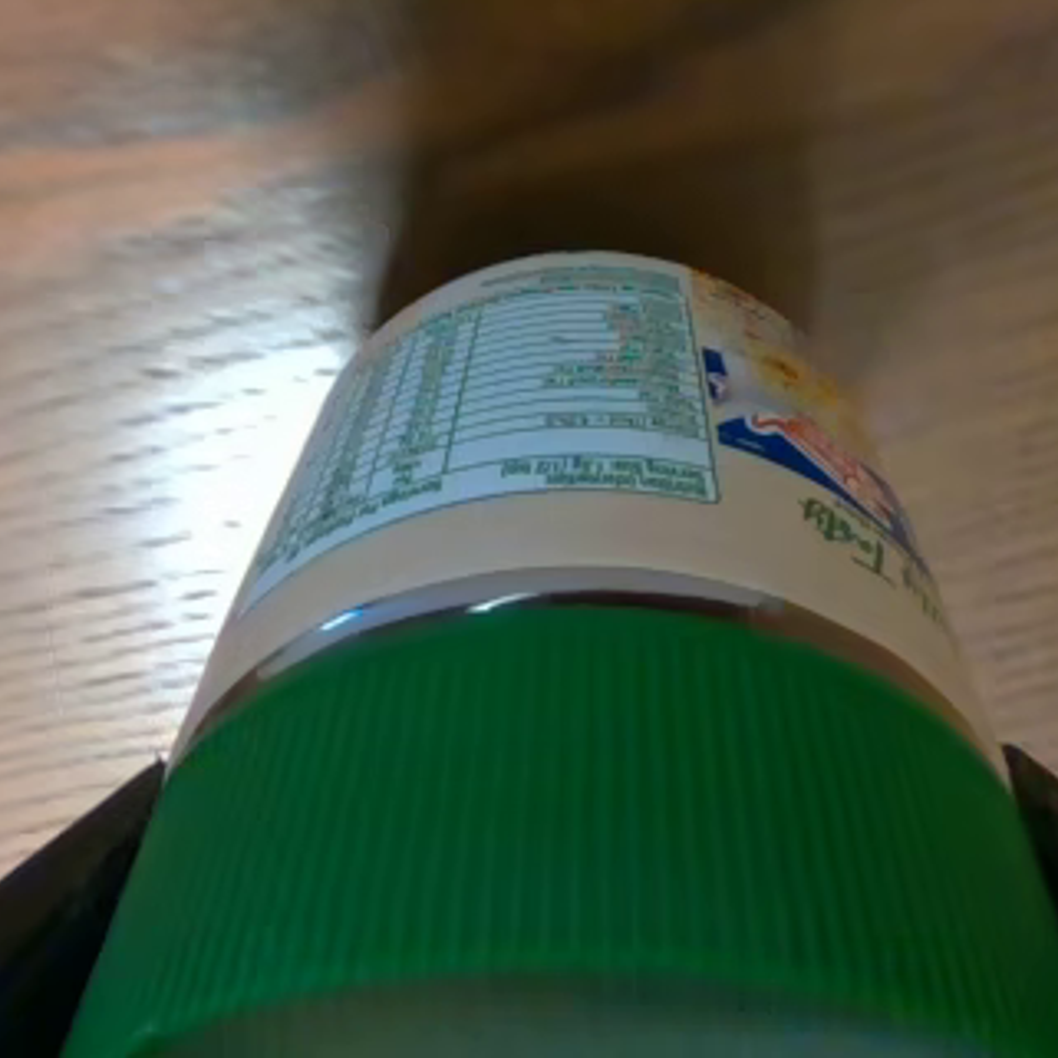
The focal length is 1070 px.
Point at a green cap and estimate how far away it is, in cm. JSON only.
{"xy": [561, 792], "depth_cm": 5.7}
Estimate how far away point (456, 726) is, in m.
0.06
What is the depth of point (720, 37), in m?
0.13
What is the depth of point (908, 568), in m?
0.08
